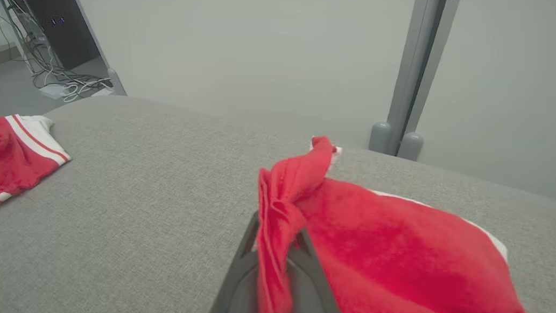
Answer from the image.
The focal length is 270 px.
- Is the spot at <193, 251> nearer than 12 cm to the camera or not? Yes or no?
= no
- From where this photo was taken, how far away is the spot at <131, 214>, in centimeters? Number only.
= 23.4
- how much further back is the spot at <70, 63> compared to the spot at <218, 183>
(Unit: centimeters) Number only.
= 148.9
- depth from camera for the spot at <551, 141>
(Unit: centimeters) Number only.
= 42.7
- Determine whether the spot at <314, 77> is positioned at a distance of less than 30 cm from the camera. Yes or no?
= no
